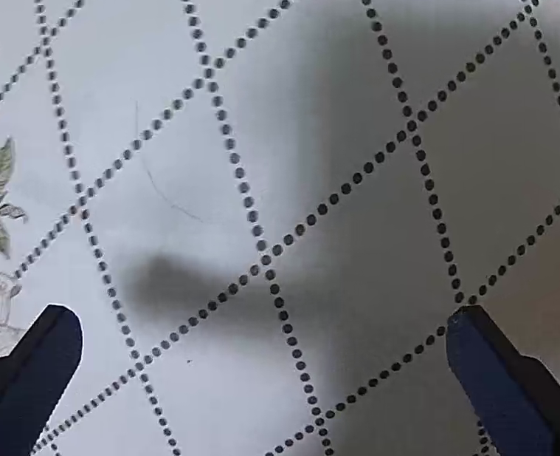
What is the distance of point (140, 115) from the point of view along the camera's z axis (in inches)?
5.87

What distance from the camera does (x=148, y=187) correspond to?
0.152 m

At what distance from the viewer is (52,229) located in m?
0.158

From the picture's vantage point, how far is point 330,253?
0.150 m

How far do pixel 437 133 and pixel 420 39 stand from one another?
0.106 ft

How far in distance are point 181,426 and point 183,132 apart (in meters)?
0.112

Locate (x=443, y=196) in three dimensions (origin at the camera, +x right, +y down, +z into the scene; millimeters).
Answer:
(55, -10, 145)

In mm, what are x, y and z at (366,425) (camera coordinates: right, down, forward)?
(33, 75, 157)

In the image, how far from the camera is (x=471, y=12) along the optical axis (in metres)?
0.135

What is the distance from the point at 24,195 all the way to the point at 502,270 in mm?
180

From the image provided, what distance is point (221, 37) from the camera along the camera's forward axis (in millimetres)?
143

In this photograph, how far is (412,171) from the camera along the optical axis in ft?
0.474

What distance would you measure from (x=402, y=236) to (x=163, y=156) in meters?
0.085

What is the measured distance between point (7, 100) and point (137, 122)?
61 millimetres

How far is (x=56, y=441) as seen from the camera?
17.1 centimetres

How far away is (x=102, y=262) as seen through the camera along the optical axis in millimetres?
157

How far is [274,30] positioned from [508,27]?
0.084 metres

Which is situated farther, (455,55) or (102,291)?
(102,291)

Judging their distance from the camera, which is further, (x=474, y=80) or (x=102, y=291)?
(x=102, y=291)

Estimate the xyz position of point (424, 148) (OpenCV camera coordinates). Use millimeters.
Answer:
(48, -25, 143)
